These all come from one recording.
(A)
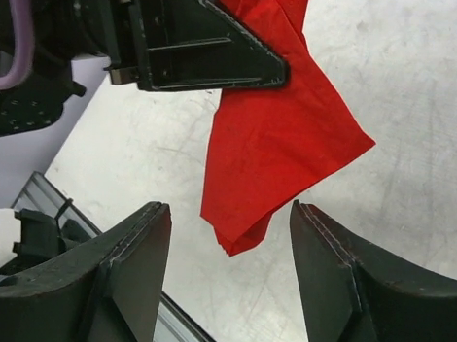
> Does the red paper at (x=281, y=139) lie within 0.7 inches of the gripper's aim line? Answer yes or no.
no
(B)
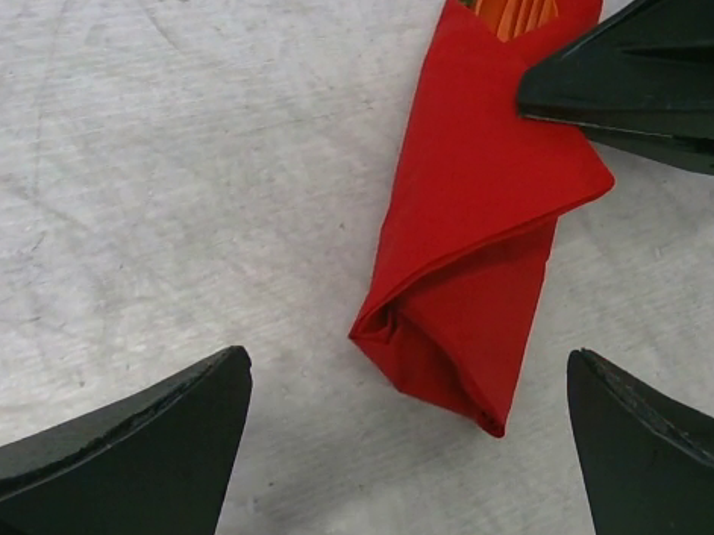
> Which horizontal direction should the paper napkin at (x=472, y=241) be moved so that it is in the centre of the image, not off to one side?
left
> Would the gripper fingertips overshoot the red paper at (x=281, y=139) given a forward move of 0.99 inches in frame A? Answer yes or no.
no
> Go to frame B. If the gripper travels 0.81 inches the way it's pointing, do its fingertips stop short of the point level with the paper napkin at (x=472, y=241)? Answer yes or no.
yes
